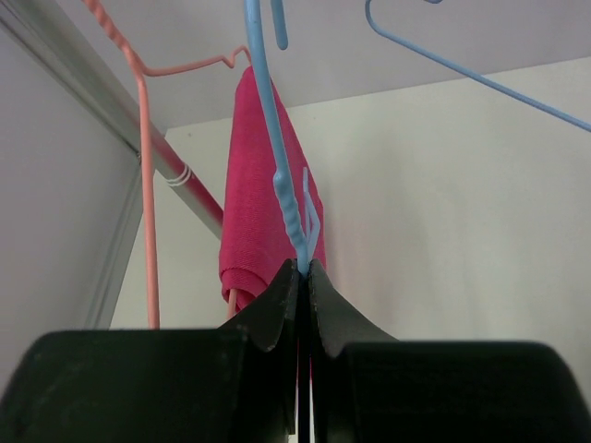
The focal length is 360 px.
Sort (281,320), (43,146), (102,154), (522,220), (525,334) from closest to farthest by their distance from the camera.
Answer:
(281,320) → (525,334) → (522,220) → (43,146) → (102,154)

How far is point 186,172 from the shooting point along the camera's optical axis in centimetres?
30.0

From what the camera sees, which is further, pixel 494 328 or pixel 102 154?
pixel 102 154

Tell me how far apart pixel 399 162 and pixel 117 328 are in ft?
1.644

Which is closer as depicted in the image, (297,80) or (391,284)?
(391,284)

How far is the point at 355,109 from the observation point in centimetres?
62.8

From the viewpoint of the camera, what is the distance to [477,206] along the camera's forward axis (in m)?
0.486

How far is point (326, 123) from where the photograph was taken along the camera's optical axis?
2.071 ft

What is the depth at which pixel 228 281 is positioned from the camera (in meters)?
0.230

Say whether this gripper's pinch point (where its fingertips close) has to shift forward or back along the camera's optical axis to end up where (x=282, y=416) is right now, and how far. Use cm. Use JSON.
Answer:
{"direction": "back", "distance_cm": 8.4}

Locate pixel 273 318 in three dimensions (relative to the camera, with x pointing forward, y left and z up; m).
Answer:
(0.086, 0.006, -0.023)

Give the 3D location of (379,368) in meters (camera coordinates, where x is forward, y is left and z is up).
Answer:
(0.031, -0.007, -0.013)

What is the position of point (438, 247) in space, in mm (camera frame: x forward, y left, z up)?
(474, -182, -34)

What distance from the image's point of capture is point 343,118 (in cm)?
62.5

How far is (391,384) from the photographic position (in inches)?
1.21

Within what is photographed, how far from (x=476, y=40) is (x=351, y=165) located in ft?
0.865

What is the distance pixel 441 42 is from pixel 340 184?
0.264m

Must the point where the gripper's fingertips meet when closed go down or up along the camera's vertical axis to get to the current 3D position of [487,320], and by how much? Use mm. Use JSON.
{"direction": "down", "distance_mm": 96}

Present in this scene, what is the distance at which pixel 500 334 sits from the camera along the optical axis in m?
0.407

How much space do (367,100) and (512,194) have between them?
28.5 centimetres

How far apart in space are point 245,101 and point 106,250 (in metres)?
0.479

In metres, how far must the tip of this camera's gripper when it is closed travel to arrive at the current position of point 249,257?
0.096

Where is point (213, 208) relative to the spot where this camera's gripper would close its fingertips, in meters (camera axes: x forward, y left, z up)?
(0.199, 0.084, 0.033)

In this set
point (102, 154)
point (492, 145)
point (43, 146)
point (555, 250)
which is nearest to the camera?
point (555, 250)

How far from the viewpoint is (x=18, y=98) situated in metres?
0.535

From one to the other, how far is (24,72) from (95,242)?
290 mm

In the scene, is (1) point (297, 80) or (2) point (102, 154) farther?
(2) point (102, 154)
